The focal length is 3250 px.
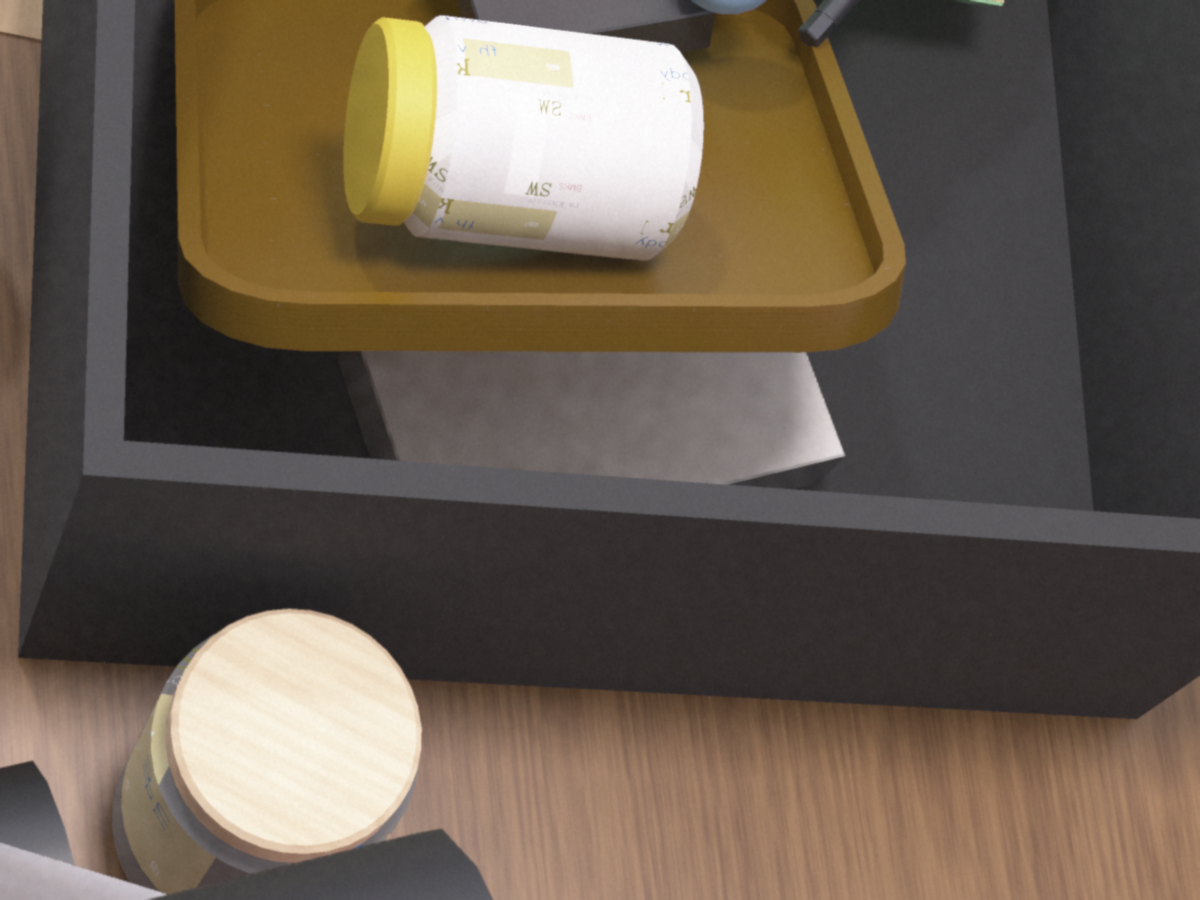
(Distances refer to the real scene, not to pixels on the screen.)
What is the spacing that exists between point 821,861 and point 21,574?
290 mm

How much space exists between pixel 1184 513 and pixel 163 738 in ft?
1.213

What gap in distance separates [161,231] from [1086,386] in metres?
0.347

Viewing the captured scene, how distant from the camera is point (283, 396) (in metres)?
1.126

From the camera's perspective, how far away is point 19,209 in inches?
44.49

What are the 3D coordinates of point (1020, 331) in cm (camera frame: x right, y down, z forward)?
(15.7, -4.4, 121.7)

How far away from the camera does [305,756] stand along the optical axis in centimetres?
96.7

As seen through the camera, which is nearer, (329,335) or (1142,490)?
(329,335)

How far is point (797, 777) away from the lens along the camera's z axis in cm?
113.1

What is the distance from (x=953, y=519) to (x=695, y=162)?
5.31 inches

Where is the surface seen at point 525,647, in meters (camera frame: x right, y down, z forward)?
(-0.025, 0.065, 1.076)

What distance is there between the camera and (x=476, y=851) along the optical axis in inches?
42.91

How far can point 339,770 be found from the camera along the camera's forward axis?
3.175 feet

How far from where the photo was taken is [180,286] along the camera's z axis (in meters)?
1.006

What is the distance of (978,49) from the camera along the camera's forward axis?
1.258 m

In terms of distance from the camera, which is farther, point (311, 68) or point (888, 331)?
point (888, 331)
